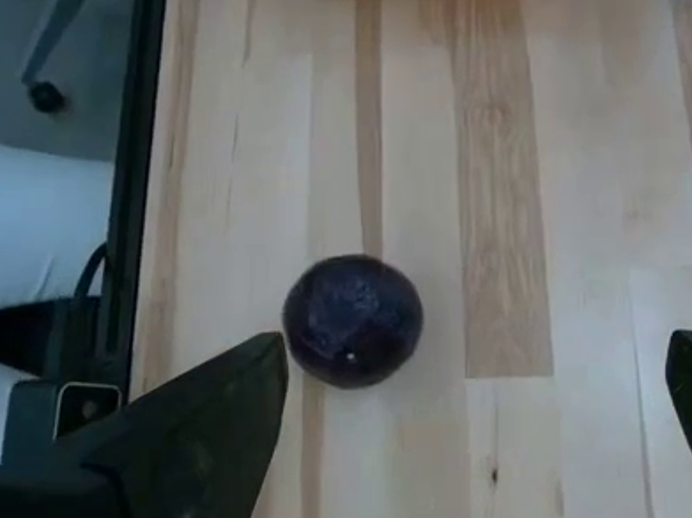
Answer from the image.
I want to know how far the round @ (353, 319) is from the spot at pixel (308, 117).
A: 0.332 m
B: 0.221 m
C: 0.147 m
C
I want to know how far the spot at pixel (662, 426) is from the spot at pixel (347, 455).
A: 0.312 m
B: 0.162 m
B
I want to know how far the spot at pixel (193, 29) is from the spot at pixel (169, 373).
A: 0.977 m
B: 0.463 m
C: 0.219 m
D: 2.064 m
C
